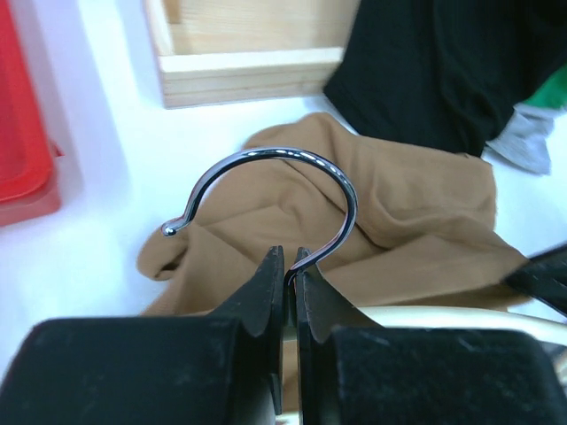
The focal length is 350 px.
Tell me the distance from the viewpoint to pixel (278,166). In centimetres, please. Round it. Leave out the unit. 30
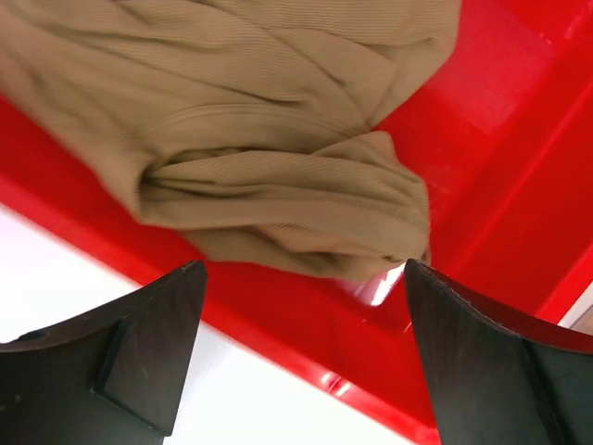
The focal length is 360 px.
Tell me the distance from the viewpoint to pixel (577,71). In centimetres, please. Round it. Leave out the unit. 22
